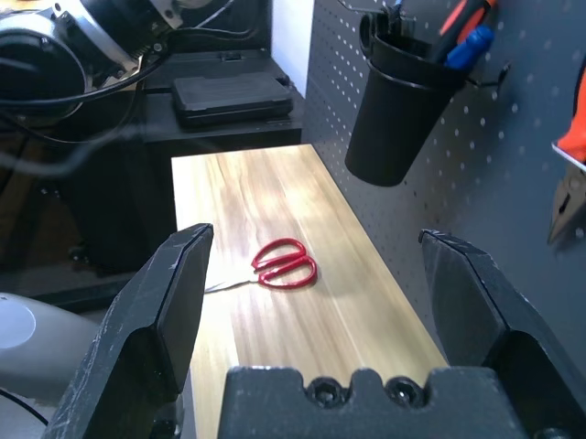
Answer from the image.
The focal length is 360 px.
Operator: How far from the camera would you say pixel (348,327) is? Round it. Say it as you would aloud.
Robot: forty-six centimetres
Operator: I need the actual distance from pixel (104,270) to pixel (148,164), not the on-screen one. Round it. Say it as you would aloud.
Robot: fifty-four centimetres
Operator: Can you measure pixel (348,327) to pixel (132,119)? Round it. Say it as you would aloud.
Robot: sixty-three centimetres
